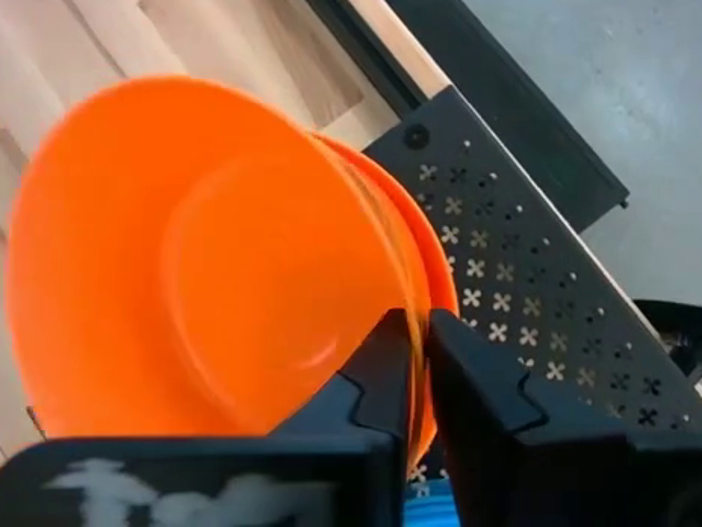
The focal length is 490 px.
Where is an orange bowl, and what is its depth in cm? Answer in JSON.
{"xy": [203, 286], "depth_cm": 15.6}
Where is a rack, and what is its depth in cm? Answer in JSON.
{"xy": [537, 268], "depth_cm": 18.3}
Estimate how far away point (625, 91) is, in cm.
113.4
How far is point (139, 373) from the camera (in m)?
0.153
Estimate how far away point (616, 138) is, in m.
1.127
